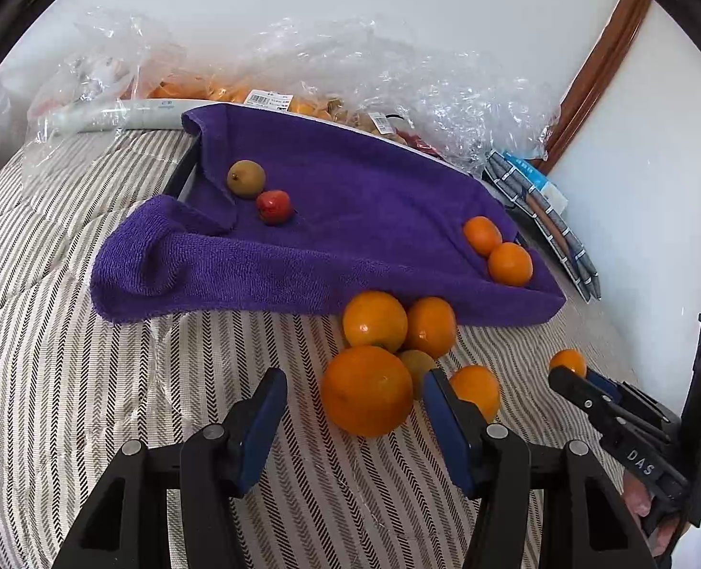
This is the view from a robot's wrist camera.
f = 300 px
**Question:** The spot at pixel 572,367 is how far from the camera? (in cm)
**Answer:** 16.0 centimetres

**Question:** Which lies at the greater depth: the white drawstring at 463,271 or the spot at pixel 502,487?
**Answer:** not in frame

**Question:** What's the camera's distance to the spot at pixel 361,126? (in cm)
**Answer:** 34.3 centimetres

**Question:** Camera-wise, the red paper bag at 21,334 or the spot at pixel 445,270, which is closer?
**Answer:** no red paper bag in this image

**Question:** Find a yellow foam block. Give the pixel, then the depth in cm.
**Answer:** no yellow foam block visible

